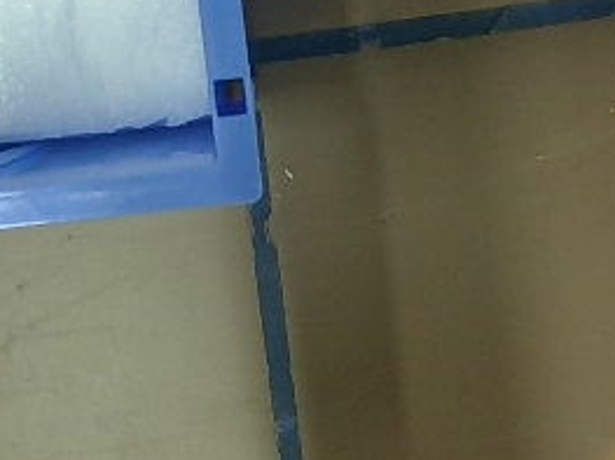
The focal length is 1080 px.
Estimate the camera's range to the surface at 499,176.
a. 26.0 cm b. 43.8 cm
b. 43.8 cm
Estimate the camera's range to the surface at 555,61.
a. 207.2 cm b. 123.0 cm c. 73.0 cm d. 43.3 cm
d. 43.3 cm
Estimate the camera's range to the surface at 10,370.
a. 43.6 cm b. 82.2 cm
a. 43.6 cm
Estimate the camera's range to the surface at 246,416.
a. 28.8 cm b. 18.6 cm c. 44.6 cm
c. 44.6 cm
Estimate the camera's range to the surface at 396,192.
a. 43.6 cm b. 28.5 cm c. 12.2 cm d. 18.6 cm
a. 43.6 cm
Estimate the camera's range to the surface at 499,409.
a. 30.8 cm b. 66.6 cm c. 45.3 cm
c. 45.3 cm
